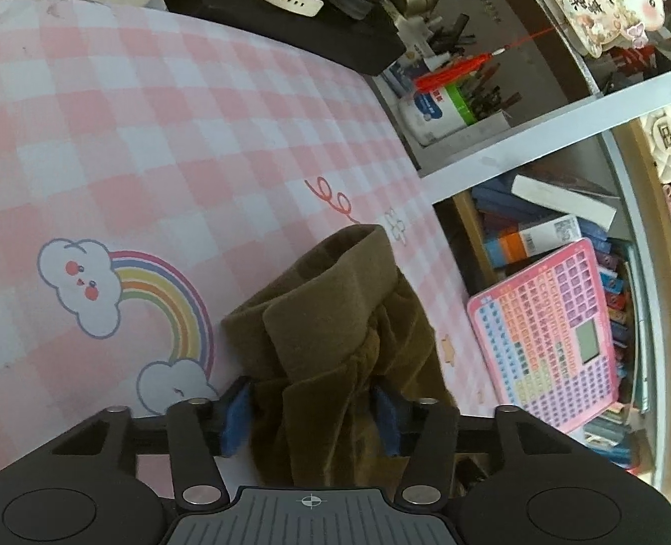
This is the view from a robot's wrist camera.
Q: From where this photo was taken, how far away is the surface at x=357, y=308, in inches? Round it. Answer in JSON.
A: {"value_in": 6}
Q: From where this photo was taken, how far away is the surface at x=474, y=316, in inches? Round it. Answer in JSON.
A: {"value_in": 18}
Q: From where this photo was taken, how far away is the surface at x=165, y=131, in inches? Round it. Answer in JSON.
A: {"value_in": 7}
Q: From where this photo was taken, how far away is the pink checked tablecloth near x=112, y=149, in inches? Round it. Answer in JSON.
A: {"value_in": 6}
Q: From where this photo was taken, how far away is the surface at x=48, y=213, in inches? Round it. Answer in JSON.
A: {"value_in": 4}
